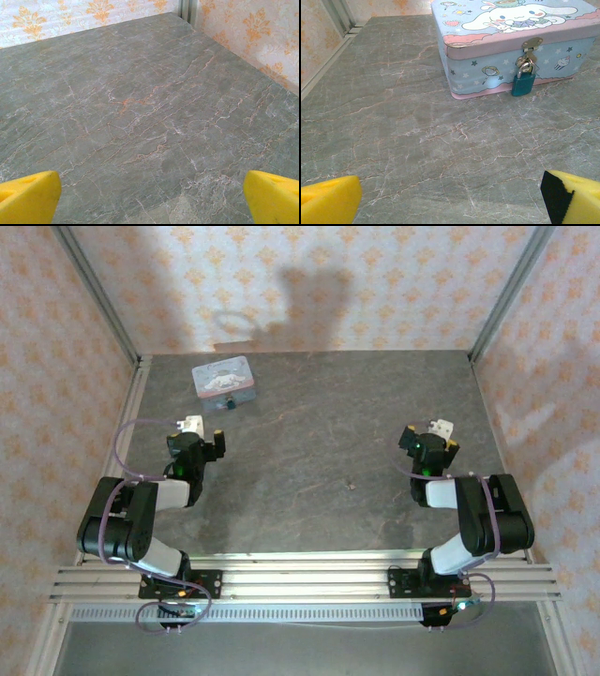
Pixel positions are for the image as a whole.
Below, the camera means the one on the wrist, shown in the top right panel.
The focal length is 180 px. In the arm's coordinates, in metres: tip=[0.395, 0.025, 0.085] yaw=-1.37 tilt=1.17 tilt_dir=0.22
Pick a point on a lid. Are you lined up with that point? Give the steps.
Lid: at (488, 35)
Where the gripper would land, going straight down: (455, 214)
Offset right in the image ~ 0.038 m
Offset up in the image ~ 0.141 m
Image right, in the arm's axes = (cos(yaw), sin(yaw)) = (cos(-1.37), sin(-1.37)) = (0.199, -0.980)
Image up, in the arm's axes = (-sin(yaw), cos(yaw)) = (0.980, 0.199)
Move = offset right * image right + offset up * image up = 0.038 * (0.199, -0.980) + 0.141 * (0.980, 0.199) = (0.146, -0.009) m
New position = tip + move = (0.395, 0.025) + (0.146, -0.009) = (0.541, 0.016) m
Distance to move = sqrt(0.146**2 + (-0.009)**2) = 0.146 m
Lined up (within 0.02 m)? 0.146 >= 0.02, so no
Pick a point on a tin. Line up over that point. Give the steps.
Tin: at (488, 70)
Where the gripper would land, going straight down: (455, 214)
Offset right in the image ~ 0.040 m
Offset up in the image ~ 0.132 m
Image right, in the arm's axes = (cos(yaw), sin(yaw)) = (cos(-1.37), sin(-1.37)) = (0.199, -0.980)
Image up, in the arm's axes = (-sin(yaw), cos(yaw)) = (0.980, 0.199)
Move = offset right * image right + offset up * image up = 0.040 * (0.199, -0.980) + 0.132 * (0.980, 0.199) = (0.137, -0.013) m
New position = tip + move = (0.395, 0.025) + (0.137, -0.013) = (0.532, 0.012) m
Distance to move = sqrt(0.137**2 + (-0.013)**2) = 0.138 m
Lined up to begin with (within 0.02 m)? 0.138 >= 0.02, so no
